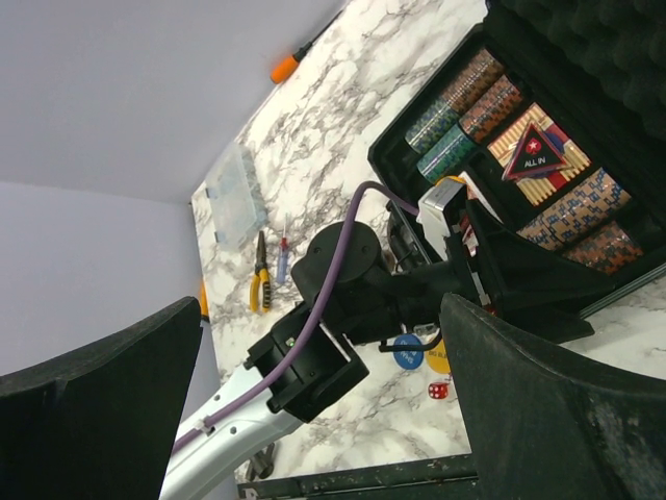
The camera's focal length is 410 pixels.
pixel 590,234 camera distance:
37 centimeters
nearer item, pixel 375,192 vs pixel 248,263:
Pixel 375,192
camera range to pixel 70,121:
78 centimeters
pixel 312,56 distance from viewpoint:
75 centimeters
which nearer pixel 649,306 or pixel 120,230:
Pixel 649,306
